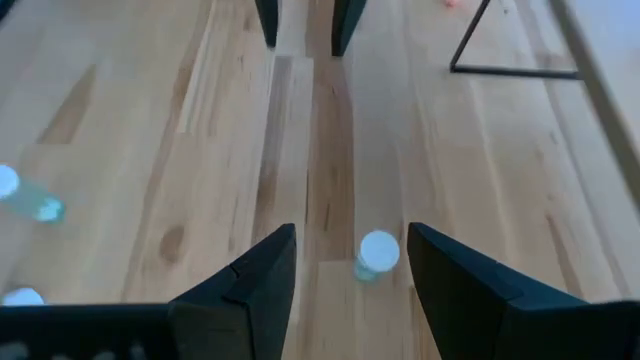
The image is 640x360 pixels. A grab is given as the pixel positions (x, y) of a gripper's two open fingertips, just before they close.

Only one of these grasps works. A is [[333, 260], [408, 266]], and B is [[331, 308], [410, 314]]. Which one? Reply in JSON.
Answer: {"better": "A", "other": "misses"}

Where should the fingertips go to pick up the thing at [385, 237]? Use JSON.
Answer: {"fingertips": [[346, 239], [396, 283]]}

